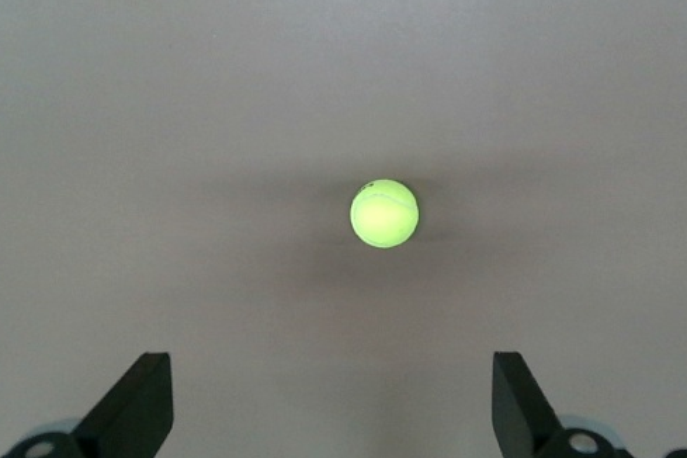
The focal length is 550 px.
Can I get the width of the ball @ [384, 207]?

6.3 cm

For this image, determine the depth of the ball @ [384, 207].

50.3 cm

